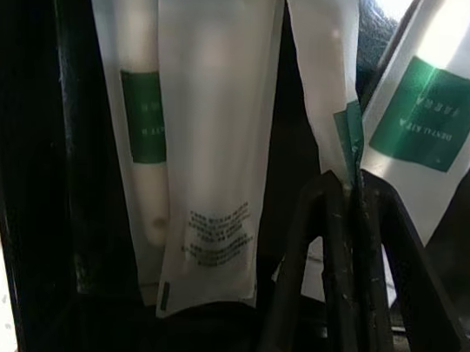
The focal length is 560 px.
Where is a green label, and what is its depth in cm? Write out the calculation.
Pixel: (436, 104)
Opposite edges: (408, 161), (452, 74)
Span in pixels = √((452 - 408)² + (161 - 74)²) = 97 px
Actual span ≈ 2.8 cm
Distance = focal length · actual span / span in pixels = 560 · 2.8 / 97 = 16.2 cm
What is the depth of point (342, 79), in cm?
13.0
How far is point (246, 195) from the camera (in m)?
0.172
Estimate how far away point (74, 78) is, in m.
0.169
